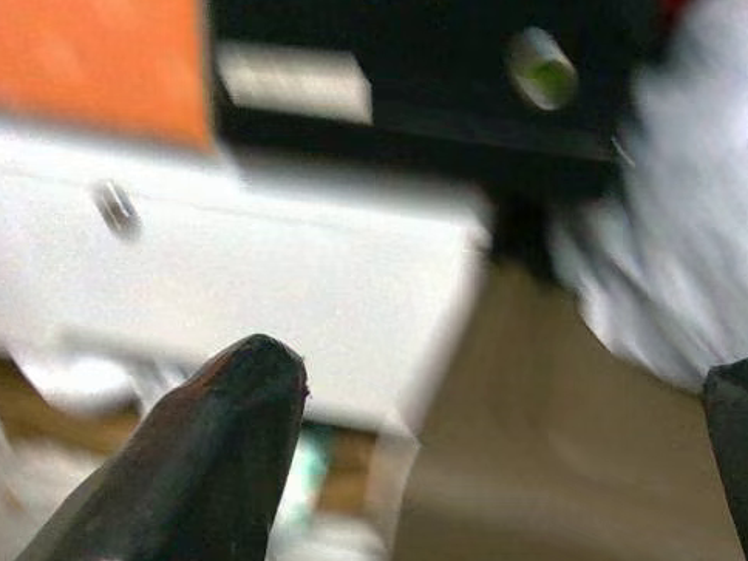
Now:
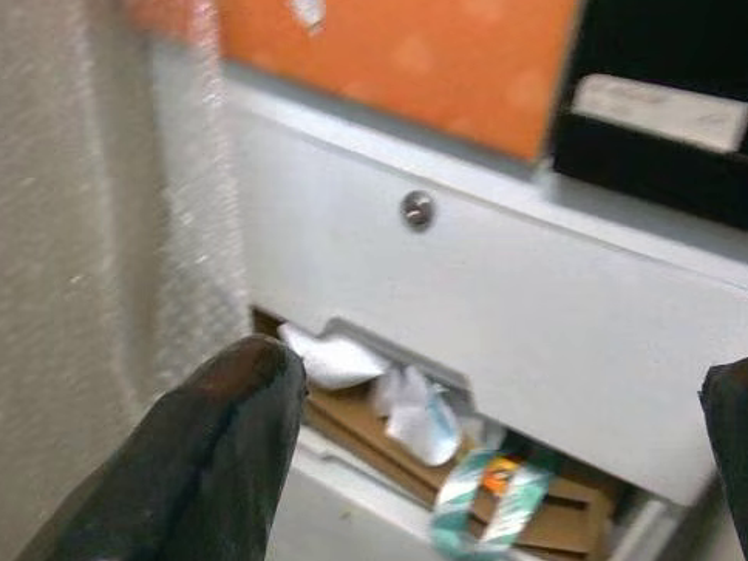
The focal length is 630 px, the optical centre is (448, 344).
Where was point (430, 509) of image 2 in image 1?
hidden
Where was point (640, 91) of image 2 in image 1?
[270, 69]
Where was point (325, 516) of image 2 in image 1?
hidden
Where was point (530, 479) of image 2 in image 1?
[313, 458]
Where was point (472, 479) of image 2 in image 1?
hidden
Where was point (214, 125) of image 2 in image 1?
out of view
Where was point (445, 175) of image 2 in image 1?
[134, 177]
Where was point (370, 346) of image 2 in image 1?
[113, 355]
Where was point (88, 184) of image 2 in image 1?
out of view
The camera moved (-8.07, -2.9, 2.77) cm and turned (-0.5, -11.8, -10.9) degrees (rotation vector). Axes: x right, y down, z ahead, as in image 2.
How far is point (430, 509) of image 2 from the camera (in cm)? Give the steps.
In image 1: hidden, so can't triangulate
Depth by eye ≈ 51.2 cm
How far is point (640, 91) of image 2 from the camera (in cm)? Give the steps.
In image 1: (270, 69)
Lens distortion: small
Corrected for the turn = (270, 69) rotated by (0.5, 11.8, 10.9) degrees = (457, 54)
Parallax in x = 457 - 640 = -183 px
Pixels from centre = 457 - 448 = 9 px
Depth = (focal length × move right - pixels from centre × move ahead) / parallax = (630 × (-8.07) - 9 × 2.77) / (-183) = (-5084.1 - 24.93) / (-183) = -5109.03 / (-183) = 27.9 cm
